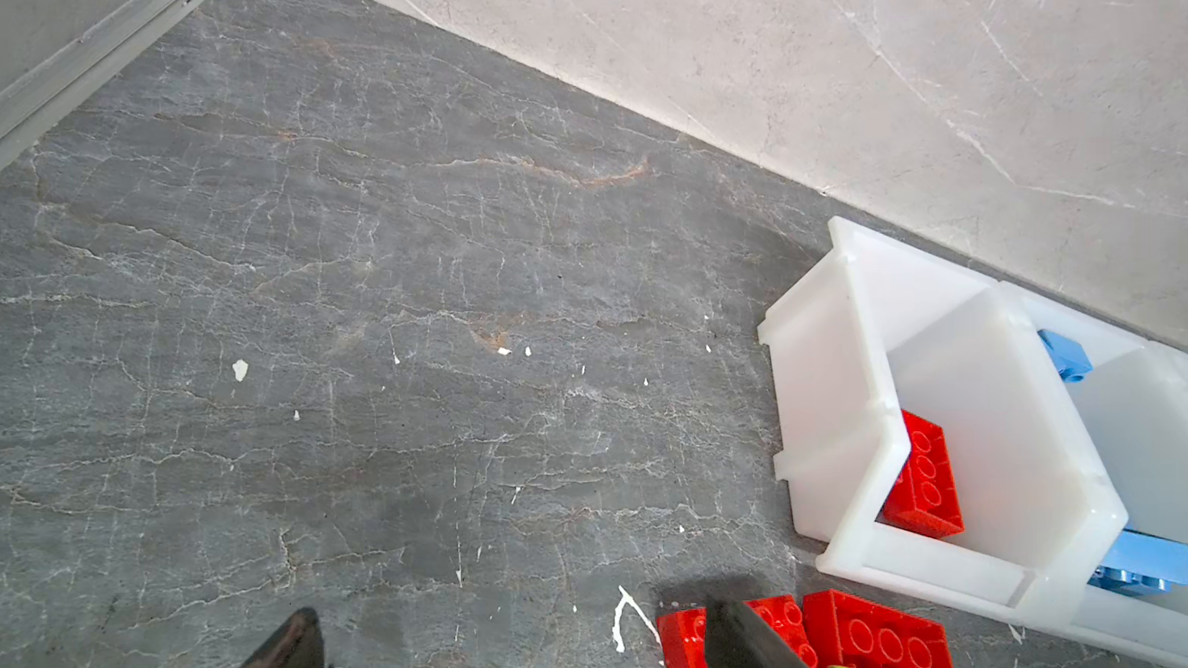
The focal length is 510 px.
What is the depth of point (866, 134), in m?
0.463
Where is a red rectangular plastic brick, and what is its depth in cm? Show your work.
Pixel: (867, 637)
Endpoints: (803, 621), (951, 662)
Apparent size = √((951 - 803)² + (662 - 621)²) = 154 px
True size ≈ 7.1 cm
Depth = focal length · true size / apparent size = 510 · 7.1 / 154 = 23.5 cm
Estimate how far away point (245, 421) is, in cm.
22.9
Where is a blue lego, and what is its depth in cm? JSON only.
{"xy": [1076, 354], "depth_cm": 32.9}
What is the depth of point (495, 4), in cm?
43.8
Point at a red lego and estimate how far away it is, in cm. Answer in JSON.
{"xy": [923, 507], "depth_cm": 28.7}
